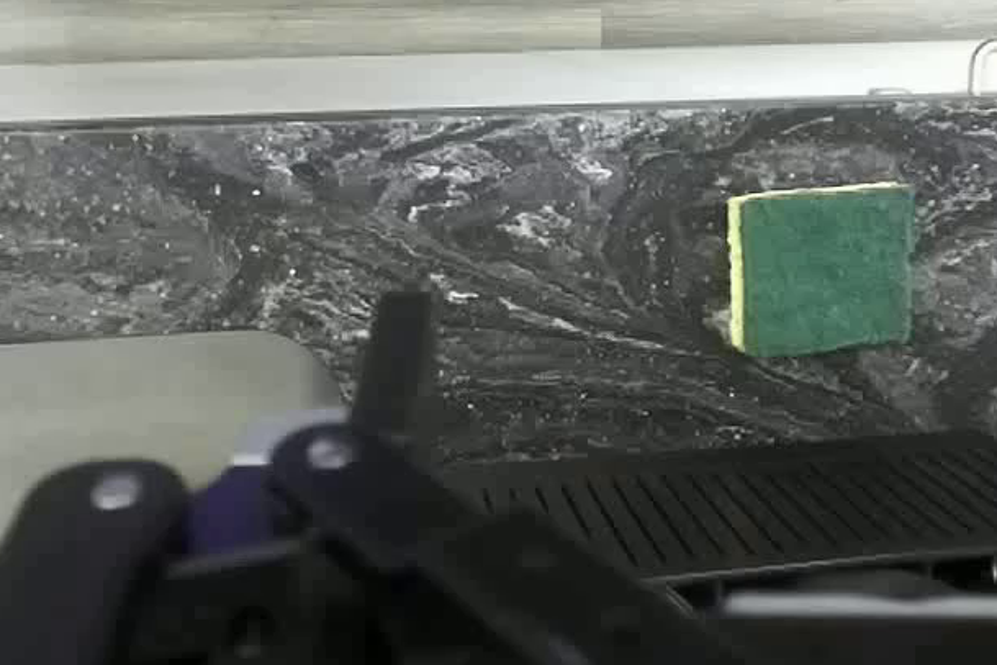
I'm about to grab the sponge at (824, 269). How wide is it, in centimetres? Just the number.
8.6
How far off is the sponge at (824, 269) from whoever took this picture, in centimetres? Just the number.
53.7
